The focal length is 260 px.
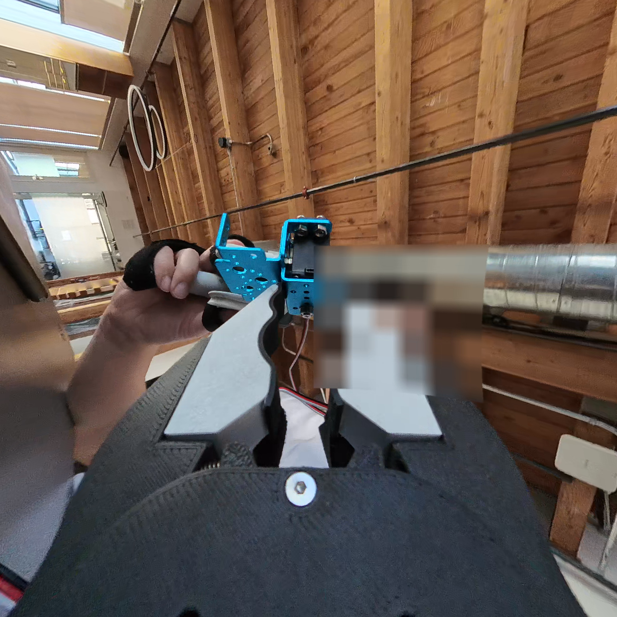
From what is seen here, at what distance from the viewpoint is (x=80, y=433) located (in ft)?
0.915

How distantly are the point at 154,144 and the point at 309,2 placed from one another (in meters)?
2.359

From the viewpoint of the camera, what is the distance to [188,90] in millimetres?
4169

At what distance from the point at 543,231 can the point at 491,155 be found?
0.623 metres

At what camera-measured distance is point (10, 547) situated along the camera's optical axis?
0.105m

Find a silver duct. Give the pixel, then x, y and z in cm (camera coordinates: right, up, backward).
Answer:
[550, 283], at (113.1, 11.5, -120.8)

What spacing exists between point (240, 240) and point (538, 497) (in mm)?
3056

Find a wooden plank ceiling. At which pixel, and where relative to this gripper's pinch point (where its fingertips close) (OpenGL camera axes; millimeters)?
(434, 100), offset (963, 1578, -1828)

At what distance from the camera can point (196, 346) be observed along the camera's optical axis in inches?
3.56

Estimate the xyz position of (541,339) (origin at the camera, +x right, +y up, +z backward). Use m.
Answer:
(1.327, -0.176, -1.472)

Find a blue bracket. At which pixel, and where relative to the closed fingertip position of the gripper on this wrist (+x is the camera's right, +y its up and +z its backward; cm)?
(247, 267), offset (-3.4, 0.9, 0.5)

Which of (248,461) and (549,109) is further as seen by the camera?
(549,109)

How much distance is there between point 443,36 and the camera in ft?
6.034

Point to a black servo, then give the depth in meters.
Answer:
(302, 260), 0.141 meters

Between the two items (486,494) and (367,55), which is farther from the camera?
(367,55)

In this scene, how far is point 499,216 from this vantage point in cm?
177.0

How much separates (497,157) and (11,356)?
213.6 cm

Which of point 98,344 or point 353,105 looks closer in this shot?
point 98,344

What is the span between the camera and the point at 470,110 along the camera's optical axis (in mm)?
1830

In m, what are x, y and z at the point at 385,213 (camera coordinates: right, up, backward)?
(0.645, 0.797, -2.179)

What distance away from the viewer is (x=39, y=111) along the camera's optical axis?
4880 mm
